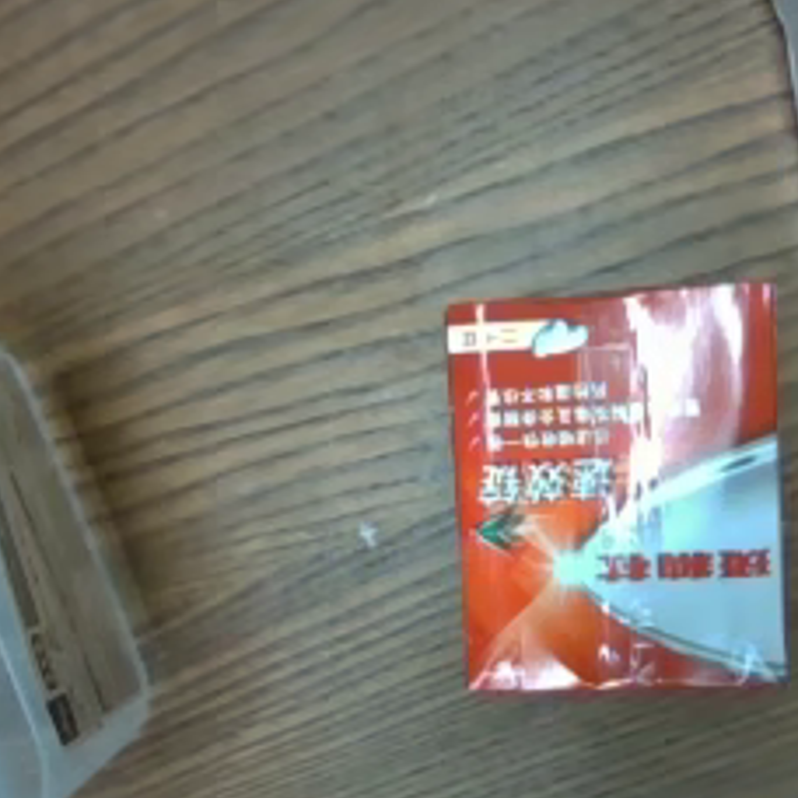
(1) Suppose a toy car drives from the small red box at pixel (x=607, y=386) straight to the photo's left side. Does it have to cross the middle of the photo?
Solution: yes
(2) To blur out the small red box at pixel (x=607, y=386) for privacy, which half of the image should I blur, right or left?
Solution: right
